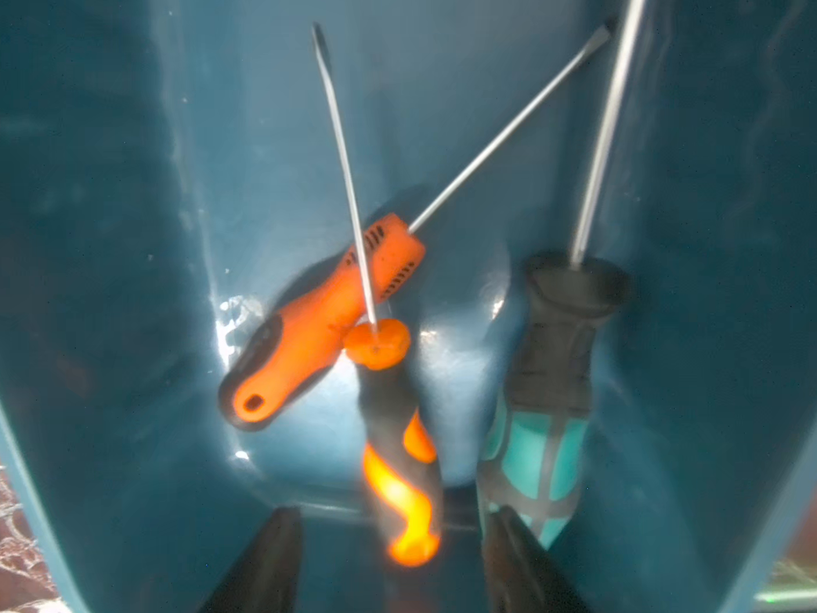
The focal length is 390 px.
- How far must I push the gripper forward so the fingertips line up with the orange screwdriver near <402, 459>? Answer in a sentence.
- The orange screwdriver near <402, 459> lies ahead of the gripper tips, along the gripper axis, by 32 mm.
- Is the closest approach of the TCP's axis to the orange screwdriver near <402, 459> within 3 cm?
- yep
